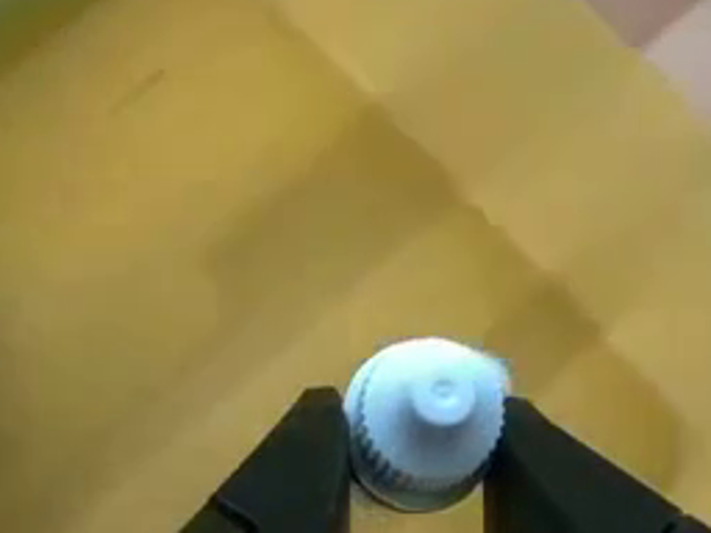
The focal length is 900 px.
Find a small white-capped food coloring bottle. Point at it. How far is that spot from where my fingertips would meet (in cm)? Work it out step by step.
Where the fingertips would meet: pixel (440, 444), depth ≈ 11.0 cm
Small white-capped food coloring bottle: pixel (426, 420), depth ≈ 9.3 cm
Ahead = object depth - fingertip depth = 9.3 - 11.0 = -1.7 cm
Right of the fingertips ≈ -0.3 cm
Down from the fingertips ≈ -0.5 cm
Straight-line distance = √(ahead² + right² + down²) = √((-1.7)² + (-0.3)² + (-0.5)²) = 1.8 cm
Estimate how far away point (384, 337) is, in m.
0.195
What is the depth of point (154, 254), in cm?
19.4
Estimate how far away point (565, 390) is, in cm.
19.7
